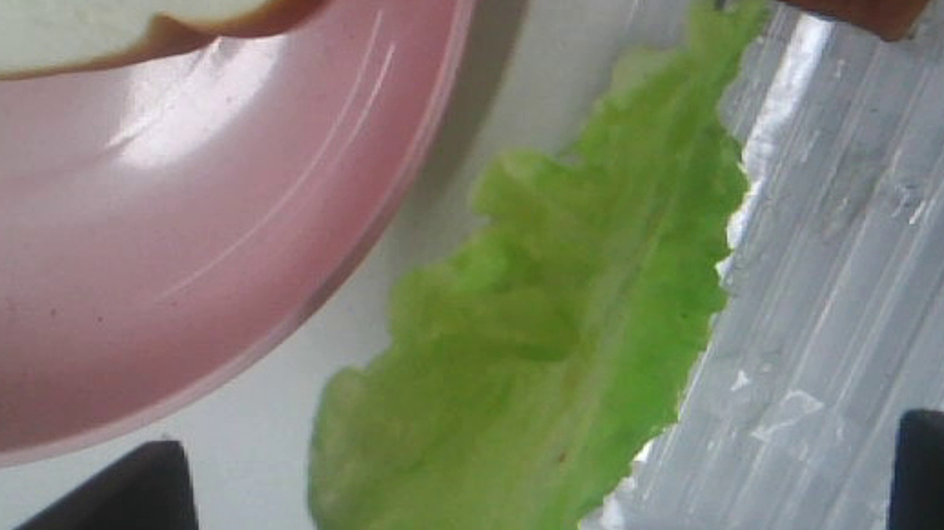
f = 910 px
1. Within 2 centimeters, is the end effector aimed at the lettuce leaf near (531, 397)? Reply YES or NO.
YES
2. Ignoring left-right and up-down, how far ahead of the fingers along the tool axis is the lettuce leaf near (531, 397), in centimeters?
around 0.8 centimeters
